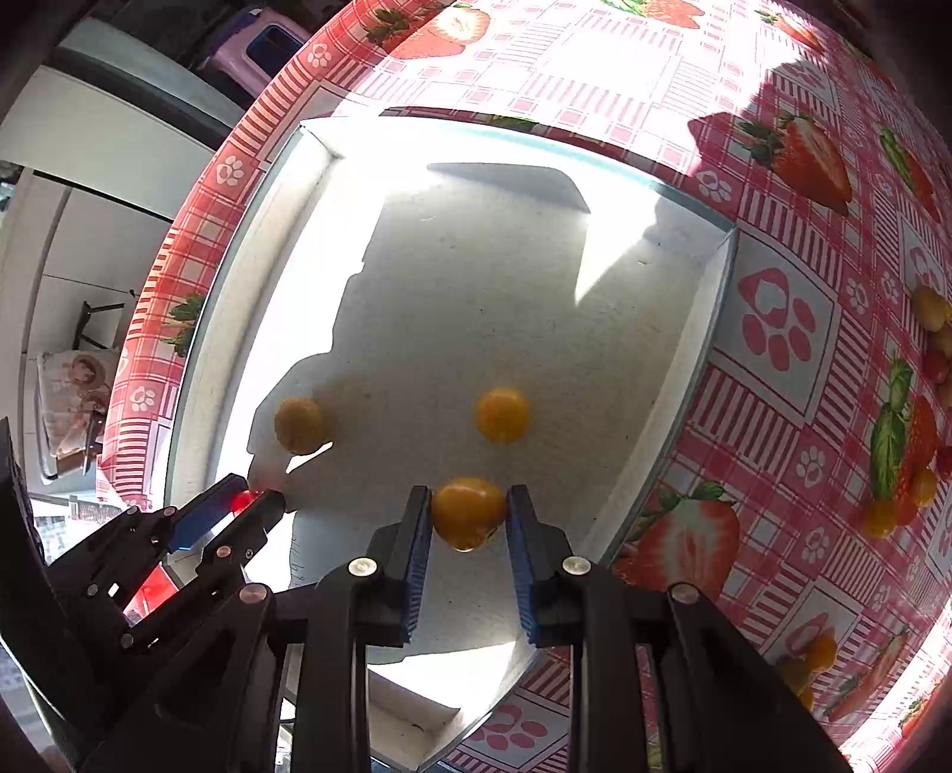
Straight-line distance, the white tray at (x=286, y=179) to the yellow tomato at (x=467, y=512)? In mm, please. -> 184 mm.
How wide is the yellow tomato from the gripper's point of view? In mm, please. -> 24 mm.
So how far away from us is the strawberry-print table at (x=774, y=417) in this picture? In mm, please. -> 113 mm.
